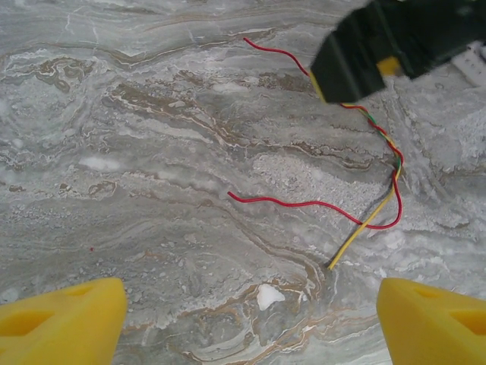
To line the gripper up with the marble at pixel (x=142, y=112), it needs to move 106 millimeters left.
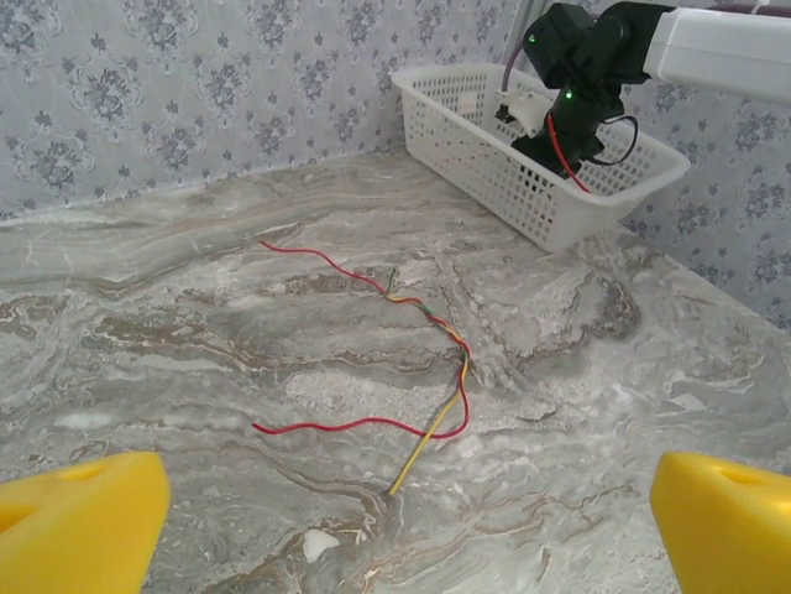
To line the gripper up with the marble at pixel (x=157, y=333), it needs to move 202 millimeters left.
